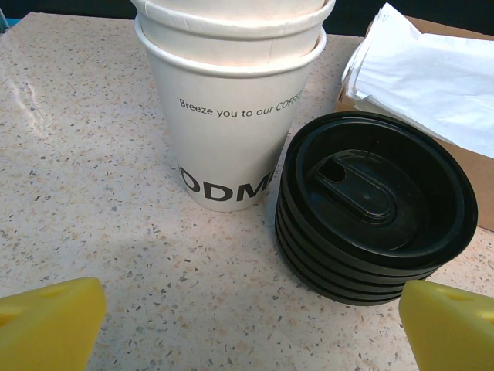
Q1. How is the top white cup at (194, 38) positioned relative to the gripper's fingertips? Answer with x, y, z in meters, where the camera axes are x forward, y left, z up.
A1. 0.017, 0.021, 0.088

